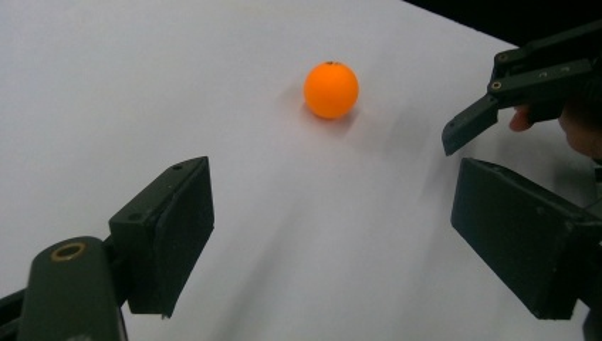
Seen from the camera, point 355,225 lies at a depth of 7.6 inches.
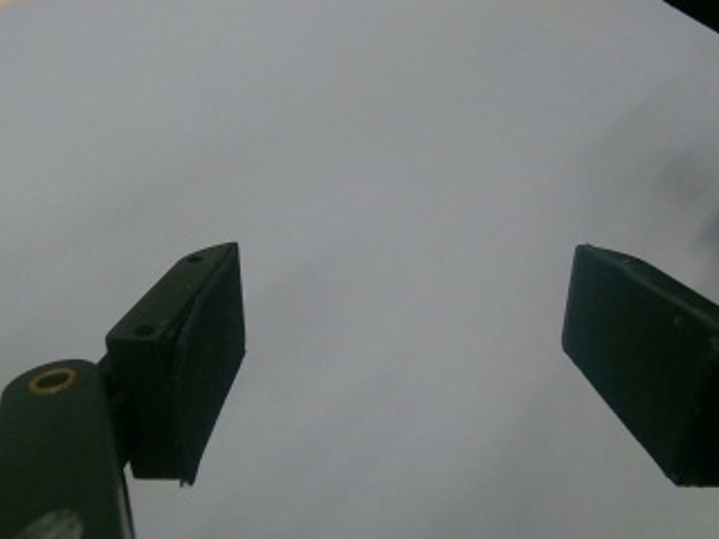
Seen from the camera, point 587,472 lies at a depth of 8.0 inches.
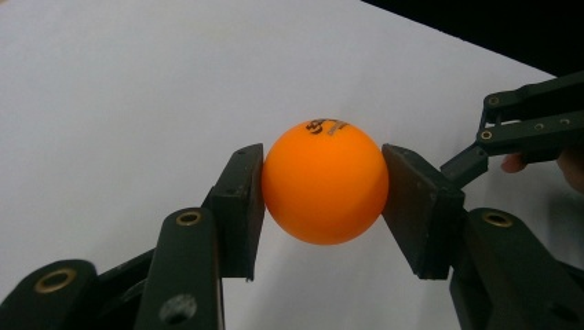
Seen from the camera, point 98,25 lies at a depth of 9.7 inches.
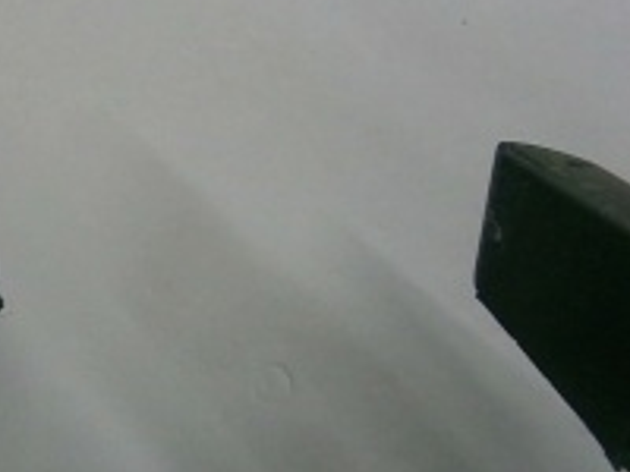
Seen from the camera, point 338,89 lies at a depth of 6.0 inches.
